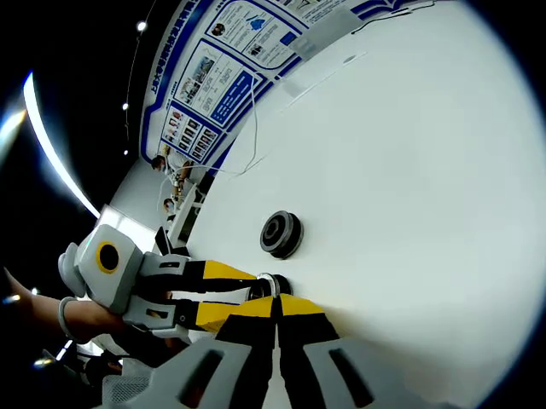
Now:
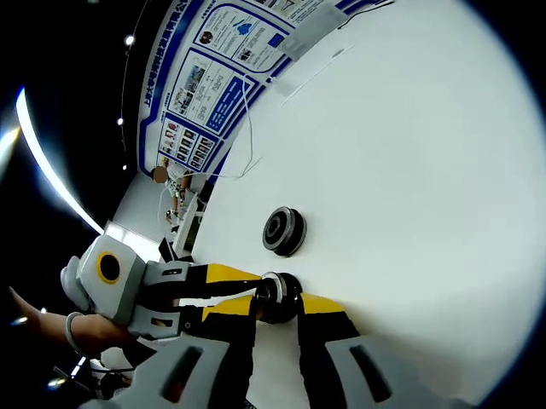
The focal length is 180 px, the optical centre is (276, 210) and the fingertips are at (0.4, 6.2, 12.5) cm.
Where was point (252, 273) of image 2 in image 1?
[248, 272]
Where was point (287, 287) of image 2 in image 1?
[280, 288]
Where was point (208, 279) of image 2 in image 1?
[205, 275]
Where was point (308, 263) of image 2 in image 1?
[303, 266]
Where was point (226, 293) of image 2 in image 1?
[221, 289]
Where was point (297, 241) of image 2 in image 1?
[294, 244]
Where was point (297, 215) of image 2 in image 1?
[295, 219]
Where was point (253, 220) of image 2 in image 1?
[251, 220]
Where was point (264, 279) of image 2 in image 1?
[258, 280]
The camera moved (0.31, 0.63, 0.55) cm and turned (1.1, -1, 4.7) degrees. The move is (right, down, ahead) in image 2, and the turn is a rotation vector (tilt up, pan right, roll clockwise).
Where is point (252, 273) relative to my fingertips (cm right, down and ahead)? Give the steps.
Match in image 1: (248, 272)
Lens distortion: small
Without the rotation = (248, 272) rotated by (-1.1, 1, -4.7) degrees = (256, 278)
Shift in y = 278 - 273 = 5 px, too small to triangulate
Depth ≈ 19.7 cm
Right of the camera ≈ -2.7 cm
Down from the camera ≈ 7.2 cm
From the fingertips = (right, down, depth) - fingertips = (-2.7, 7.2, 19.7) - (0.4, 6.2, 12.5) = (-3.1, 1.0, 7.2) cm
Between the fingers? no
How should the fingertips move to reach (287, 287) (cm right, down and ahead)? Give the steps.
Match in image 1: (280, 288)
Lens distortion: small
Without the rotation = (280, 288) rotated by (-1.1, 1, -4.7) degrees = (290, 291)
Shift in y = 291 - 287 = 4 px, too small to triangulate
Depth ≈ 12.3 cm
Right of the camera ≈ 0.8 cm
Down from the camera ≈ 5.6 cm
From the fingertips = (right, down, depth) - fingertips = (0.8, 5.6, 12.3) - (0.4, 6.2, 12.5) = (0.4, -0.6, -0.2) cm
Between the fingers? yes
